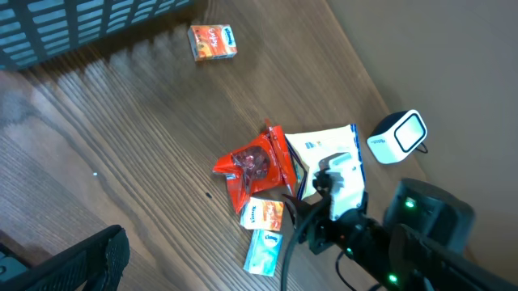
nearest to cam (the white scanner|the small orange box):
The small orange box
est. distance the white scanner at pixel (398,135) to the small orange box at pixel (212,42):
47.1 cm
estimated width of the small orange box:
7.8 cm
